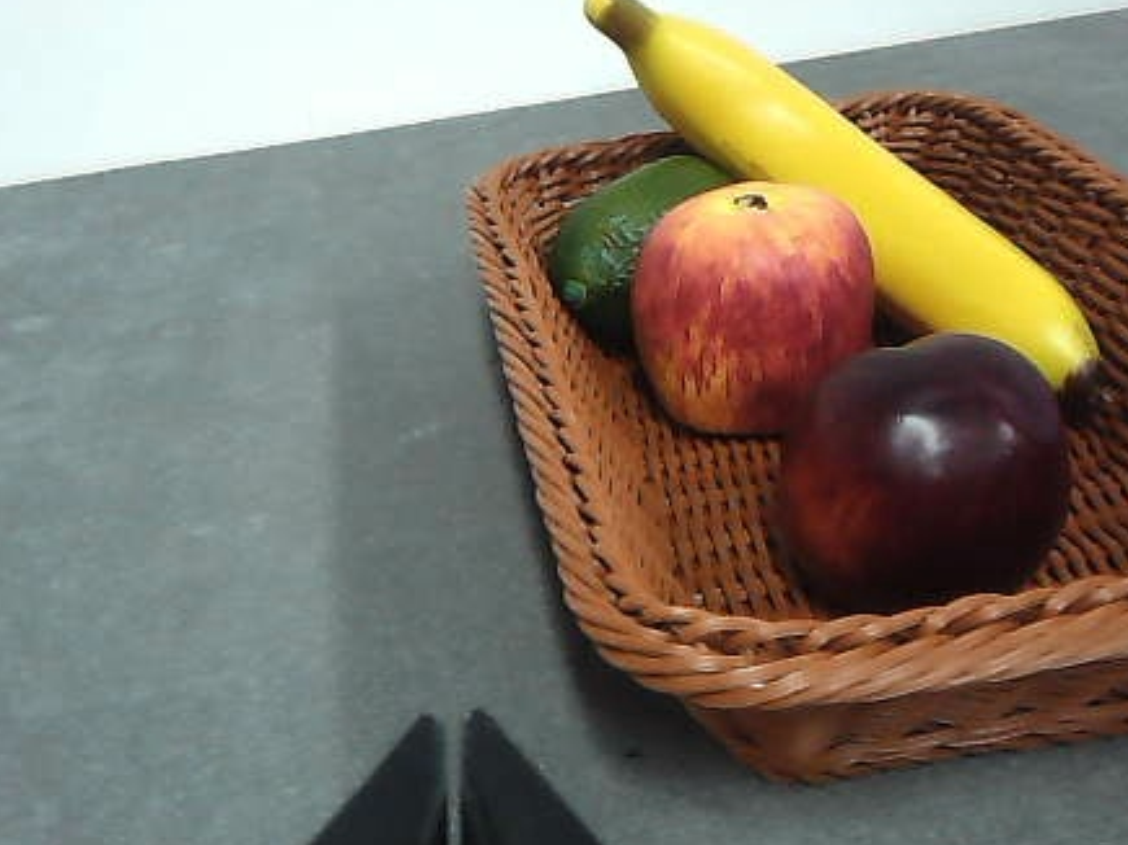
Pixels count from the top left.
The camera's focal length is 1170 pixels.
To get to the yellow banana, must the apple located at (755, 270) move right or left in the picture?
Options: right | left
right
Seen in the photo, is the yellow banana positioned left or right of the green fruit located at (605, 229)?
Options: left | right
right
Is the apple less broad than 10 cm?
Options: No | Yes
Yes
